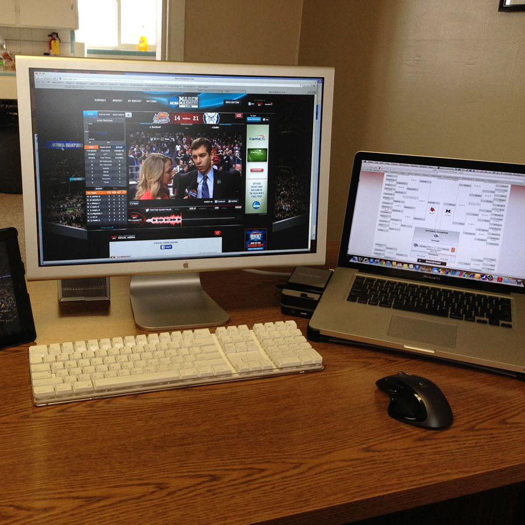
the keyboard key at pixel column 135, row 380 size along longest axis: 0.12 metres
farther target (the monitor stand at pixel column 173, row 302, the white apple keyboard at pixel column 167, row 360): the monitor stand
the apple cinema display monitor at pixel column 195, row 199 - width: 0.51 metres
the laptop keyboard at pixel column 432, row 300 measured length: 0.28 metres
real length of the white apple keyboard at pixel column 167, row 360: 0.43 metres
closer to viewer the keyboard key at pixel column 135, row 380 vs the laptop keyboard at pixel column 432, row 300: the keyboard key
